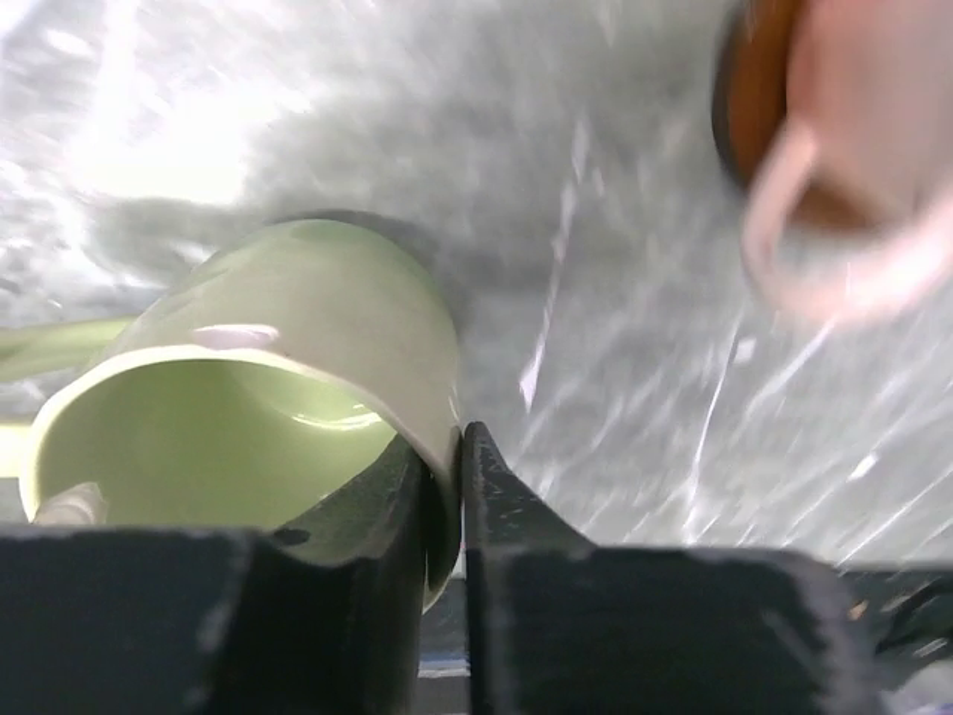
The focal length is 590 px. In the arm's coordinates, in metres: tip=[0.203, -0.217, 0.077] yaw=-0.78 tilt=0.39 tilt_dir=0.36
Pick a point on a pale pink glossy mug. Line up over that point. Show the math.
Pale pink glossy mug: pixel (868, 125)
Going straight down, the gripper lands at: (451, 430)
Offset right in the image ≈ 0.101 m
Offset up in the image ≈ 0.070 m
Image right, in the arm's axes = (cos(yaw), sin(yaw)) = (cos(-0.78), sin(-0.78)) = (0.711, -0.703)
Image up, in the arm's axes = (-sin(yaw), cos(yaw)) = (0.703, 0.711)
Move = offset right * image right + offset up * image up = 0.101 * (0.711, -0.703) + 0.070 * (0.703, 0.711) = (0.121, -0.021) m
Goal = tip + move = (0.203, -0.217) + (0.121, -0.021) = (0.324, -0.238) m
Length of the move = sqrt(0.121^2 + (-0.021)^2) = 0.123 m
Lined up before moving (within 0.02 m)? 0.123 >= 0.02, so no
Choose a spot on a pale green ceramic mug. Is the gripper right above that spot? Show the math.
Pale green ceramic mug: pixel (236, 402)
Going straight down, the gripper lands at: (451, 430)
Offset right in the image ≈ -0.064 m
Offset up in the image ≈ -0.015 m, after correcting for the viewing angle (in raw pixels, the point is above the landing spot)
Image right, in the arm's axes = (cos(yaw), sin(yaw)) = (cos(-0.78), sin(-0.78)) = (0.711, -0.703)
Image up, in the arm's axes = (-sin(yaw), cos(yaw)) = (0.703, 0.711)
Move = offset right * image right + offset up * image up = -0.064 * (0.711, -0.703) + (-0.015) * (0.703, 0.711) = (-0.056, 0.034) m
Goal = tip + move = (0.203, -0.217) + (-0.056, 0.034) = (0.147, -0.183) m
Length of the move = sqrt((-0.056)^2 + 0.034^2) = 0.066 m
Lined up (within 0.02 m)? 0.066 >= 0.02, so no
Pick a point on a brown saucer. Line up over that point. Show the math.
Brown saucer: pixel (749, 103)
Going straight down, the gripper lands at: (451, 430)
Offset right in the image ≈ 0.096 m
Offset up in the image ≈ 0.071 m
Image right, in the arm's axes = (cos(yaw), sin(yaw)) = (cos(-0.78), sin(-0.78)) = (0.711, -0.703)
Image up, in the arm's axes = (-sin(yaw), cos(yaw)) = (0.703, 0.711)
Move = offset right * image right + offset up * image up = 0.096 * (0.711, -0.703) + 0.071 * (0.703, 0.711) = (0.118, -0.017) m
Goal = tip + move = (0.203, -0.217) + (0.118, -0.017) = (0.321, -0.234) m
Length of the move = sqrt(0.118^2 + (-0.017)^2) = 0.119 m
Lined up before moving (within 0.02 m)? 0.119 >= 0.02, so no
